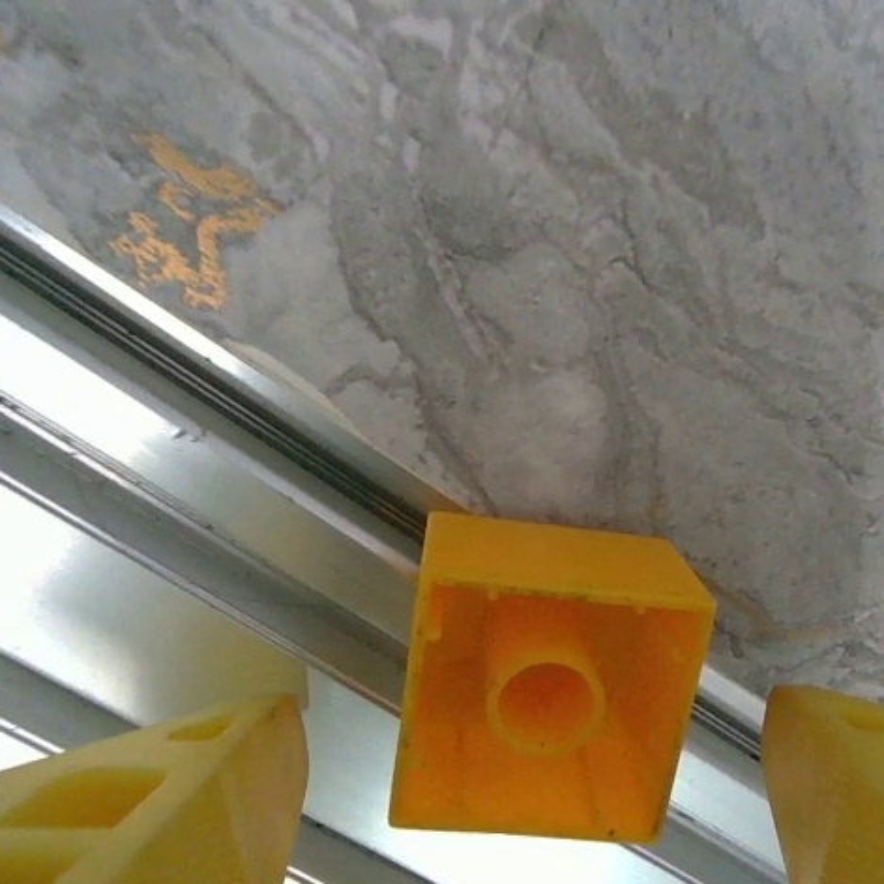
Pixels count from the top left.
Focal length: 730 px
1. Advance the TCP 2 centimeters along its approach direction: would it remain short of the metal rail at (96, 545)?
Nope.
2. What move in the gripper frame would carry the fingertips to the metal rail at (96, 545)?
Left: 56 millimeters, up: 22 millimeters, forward: 9 millimeters.
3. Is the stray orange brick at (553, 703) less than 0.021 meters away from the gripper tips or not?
Yep.
